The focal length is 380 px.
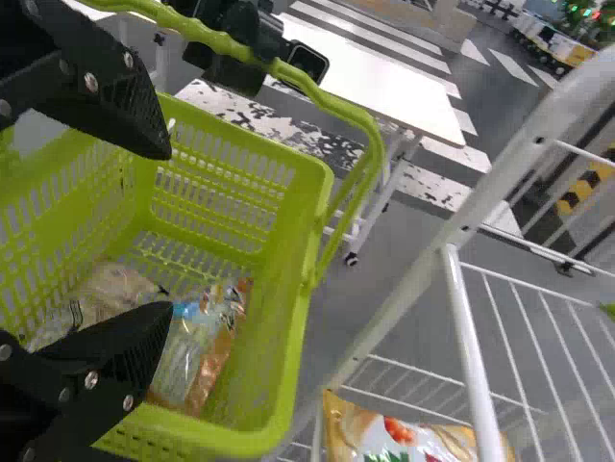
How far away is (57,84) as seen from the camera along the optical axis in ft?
0.318

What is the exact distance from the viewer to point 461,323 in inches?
9.20

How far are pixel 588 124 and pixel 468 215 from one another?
3098 mm

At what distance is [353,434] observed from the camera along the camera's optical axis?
0.388 m

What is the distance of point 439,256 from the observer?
29.2 cm

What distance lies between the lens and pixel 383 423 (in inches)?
15.75

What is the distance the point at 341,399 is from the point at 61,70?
412 mm

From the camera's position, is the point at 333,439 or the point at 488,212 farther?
the point at 333,439

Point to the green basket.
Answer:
[298, 192]

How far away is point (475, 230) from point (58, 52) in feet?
0.852

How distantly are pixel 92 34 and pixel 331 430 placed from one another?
1.311 feet

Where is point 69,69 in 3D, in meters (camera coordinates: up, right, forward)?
(0.042, -0.064, 0.099)

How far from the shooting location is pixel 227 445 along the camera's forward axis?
23.9 cm

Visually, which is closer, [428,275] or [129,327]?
[129,327]

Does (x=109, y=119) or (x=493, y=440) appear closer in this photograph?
(x=109, y=119)

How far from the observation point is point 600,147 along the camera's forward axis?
2.565 meters

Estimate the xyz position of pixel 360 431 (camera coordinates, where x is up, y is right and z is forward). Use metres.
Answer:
(-0.211, 0.051, 0.390)

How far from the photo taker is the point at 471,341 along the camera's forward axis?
0.735ft
